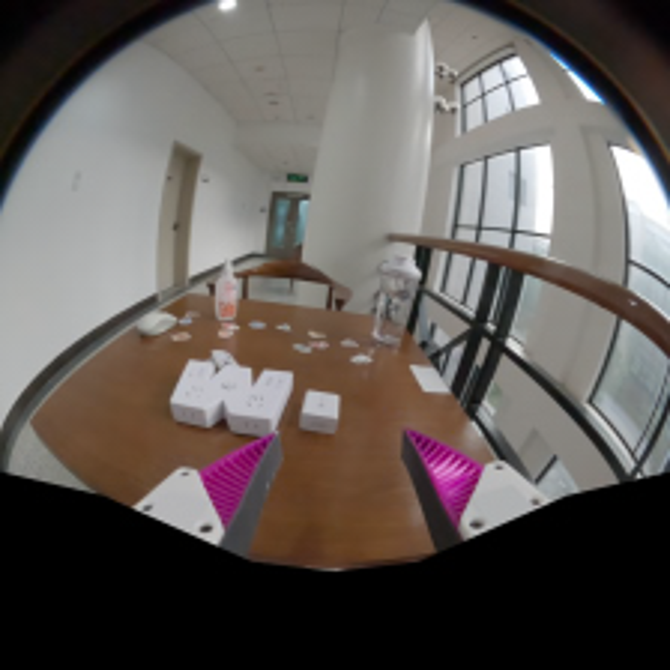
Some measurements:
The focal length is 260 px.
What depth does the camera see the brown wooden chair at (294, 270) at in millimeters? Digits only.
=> 1275
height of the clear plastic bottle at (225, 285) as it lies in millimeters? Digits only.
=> 124
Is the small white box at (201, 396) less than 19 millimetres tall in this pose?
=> nope
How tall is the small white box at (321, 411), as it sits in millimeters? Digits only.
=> 29
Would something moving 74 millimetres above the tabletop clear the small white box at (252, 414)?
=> yep
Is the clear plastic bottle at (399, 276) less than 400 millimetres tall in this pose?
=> yep
